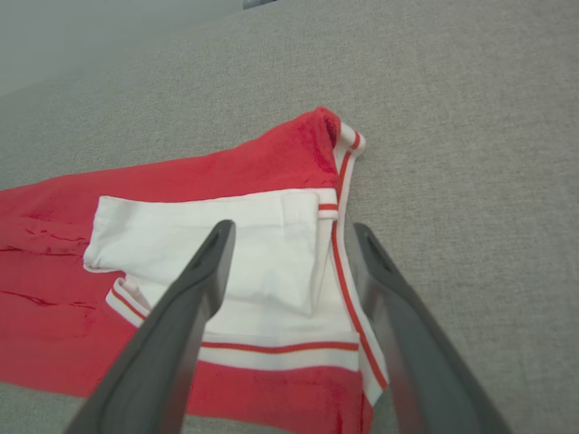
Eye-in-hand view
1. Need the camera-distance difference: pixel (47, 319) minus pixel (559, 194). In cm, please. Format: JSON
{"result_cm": 5.7}
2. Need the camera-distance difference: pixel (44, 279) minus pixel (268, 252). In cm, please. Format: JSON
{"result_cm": 5.7}
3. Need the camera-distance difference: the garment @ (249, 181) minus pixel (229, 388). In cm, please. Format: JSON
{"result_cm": 3.8}
